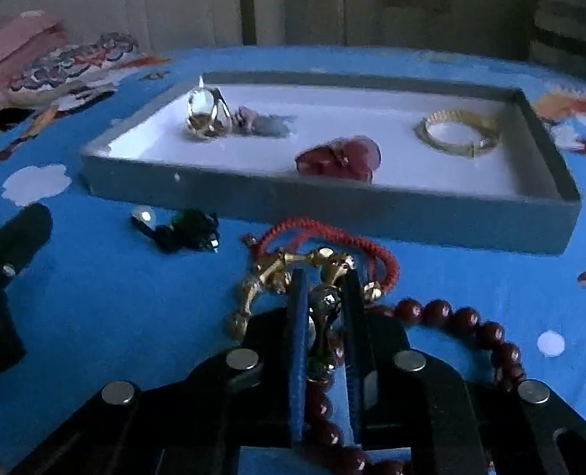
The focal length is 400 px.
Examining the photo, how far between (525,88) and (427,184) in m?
0.268

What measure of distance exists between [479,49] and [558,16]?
13.21 inches

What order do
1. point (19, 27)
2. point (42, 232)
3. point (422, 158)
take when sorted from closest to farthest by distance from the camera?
point (42, 232)
point (422, 158)
point (19, 27)

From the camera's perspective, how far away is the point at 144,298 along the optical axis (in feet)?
0.584

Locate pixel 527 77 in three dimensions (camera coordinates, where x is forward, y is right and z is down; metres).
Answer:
(0.409, 0.296, -0.195)

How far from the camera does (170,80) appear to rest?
45.1 cm

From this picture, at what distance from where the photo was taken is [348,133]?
290 millimetres

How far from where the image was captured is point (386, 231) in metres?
0.193

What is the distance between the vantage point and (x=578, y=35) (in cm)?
50.3

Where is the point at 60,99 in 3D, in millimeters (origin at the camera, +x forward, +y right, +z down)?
(447, -318, -173)

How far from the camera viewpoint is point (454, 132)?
27.9cm

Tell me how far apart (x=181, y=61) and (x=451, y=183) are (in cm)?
43.8

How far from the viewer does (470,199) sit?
6.58 inches

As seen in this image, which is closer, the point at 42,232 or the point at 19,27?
the point at 42,232

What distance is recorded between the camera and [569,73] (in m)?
0.438

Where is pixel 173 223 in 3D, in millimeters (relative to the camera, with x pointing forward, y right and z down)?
(212, -65, -7)

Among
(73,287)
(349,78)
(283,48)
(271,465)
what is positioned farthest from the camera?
(283,48)

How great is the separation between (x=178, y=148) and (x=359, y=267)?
182 mm

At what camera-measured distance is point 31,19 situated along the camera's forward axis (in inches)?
38.64

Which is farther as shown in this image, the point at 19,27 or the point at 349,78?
the point at 19,27

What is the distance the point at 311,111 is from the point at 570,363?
0.273 meters

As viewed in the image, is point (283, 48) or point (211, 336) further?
point (283, 48)

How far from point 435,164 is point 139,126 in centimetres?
22.2
